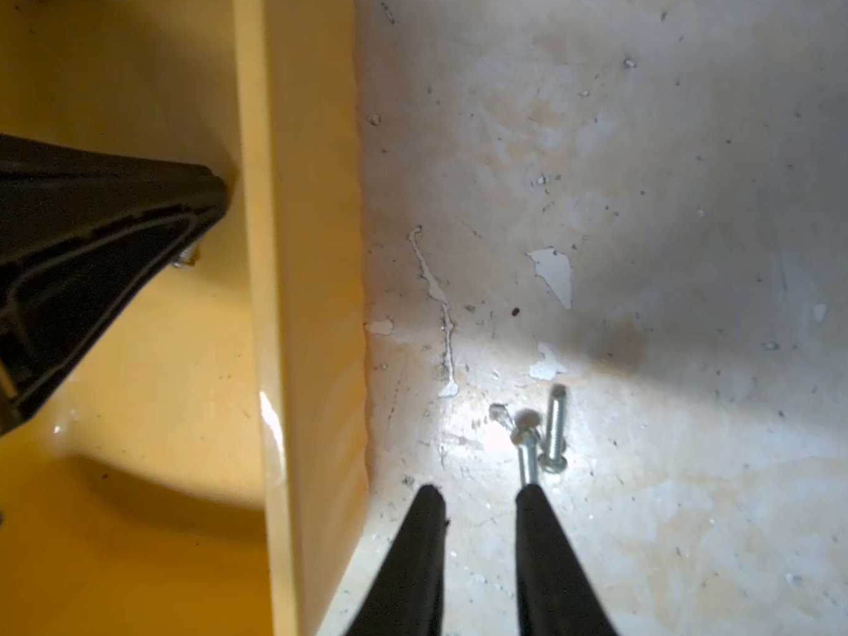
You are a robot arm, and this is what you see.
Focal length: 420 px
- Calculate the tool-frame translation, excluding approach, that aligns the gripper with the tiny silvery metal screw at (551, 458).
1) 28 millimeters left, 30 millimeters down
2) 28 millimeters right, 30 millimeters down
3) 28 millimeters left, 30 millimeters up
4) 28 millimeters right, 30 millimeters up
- 2) 28 millimeters right, 30 millimeters down
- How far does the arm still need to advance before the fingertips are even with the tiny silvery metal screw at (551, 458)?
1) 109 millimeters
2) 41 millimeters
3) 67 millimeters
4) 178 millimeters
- 2) 41 millimeters
